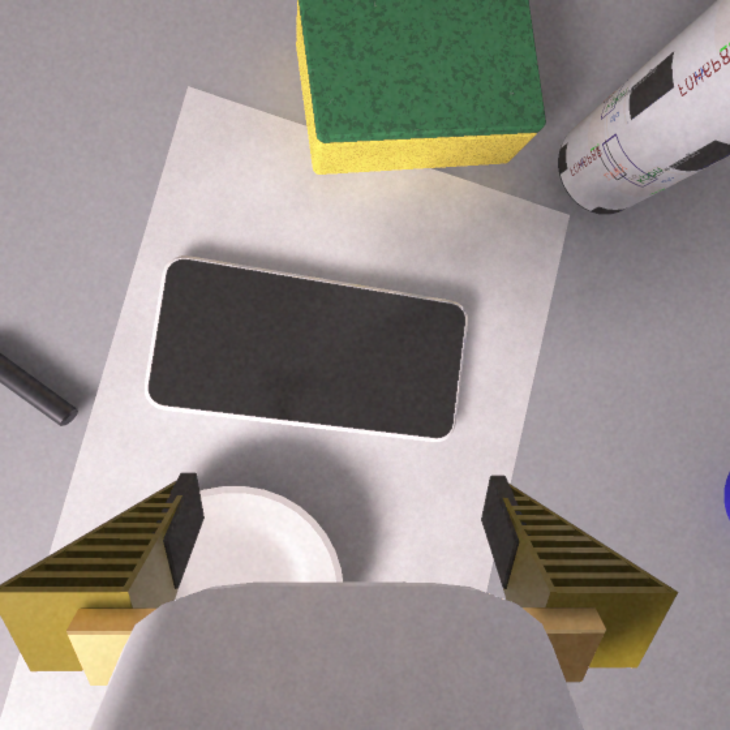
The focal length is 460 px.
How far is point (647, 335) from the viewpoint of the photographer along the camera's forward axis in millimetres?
262

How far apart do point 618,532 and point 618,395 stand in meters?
0.075

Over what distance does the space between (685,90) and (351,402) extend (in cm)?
18.2

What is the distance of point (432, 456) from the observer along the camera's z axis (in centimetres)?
23.8

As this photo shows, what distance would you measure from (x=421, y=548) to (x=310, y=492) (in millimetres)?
64

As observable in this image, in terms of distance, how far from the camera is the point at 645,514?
25.8 cm

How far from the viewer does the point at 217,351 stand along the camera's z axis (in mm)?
215

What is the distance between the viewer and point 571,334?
0.254 m

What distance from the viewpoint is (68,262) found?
214 millimetres

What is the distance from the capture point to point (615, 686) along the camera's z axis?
251 millimetres

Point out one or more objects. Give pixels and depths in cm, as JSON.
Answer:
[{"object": "phone", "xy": [305, 351], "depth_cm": 22.2}, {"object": "sponge", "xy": [417, 82], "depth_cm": 20.5}, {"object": "can", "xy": [656, 121], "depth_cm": 18.9}]

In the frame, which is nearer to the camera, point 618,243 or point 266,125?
point 266,125

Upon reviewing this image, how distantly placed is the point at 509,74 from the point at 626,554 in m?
0.253

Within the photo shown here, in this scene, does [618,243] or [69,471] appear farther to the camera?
[618,243]

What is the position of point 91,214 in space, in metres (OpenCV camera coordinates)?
(-0.127, -0.070, 0.217)

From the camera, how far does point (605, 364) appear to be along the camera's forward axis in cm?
25.7

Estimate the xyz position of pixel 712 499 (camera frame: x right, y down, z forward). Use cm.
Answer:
(19.8, 7.7, 26.5)

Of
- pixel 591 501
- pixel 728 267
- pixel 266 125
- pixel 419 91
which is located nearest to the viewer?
pixel 419 91
